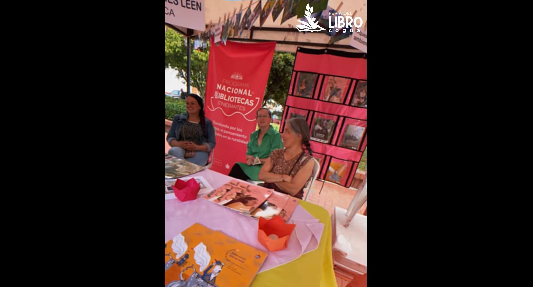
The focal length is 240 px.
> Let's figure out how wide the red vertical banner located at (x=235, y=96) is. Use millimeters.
about 725 millimeters
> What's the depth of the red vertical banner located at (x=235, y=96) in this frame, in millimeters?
about 3006 millimeters
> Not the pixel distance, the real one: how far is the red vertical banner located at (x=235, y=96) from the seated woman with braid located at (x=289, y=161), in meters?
about 1.48 meters
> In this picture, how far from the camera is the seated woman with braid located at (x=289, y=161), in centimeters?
about 186 centimeters
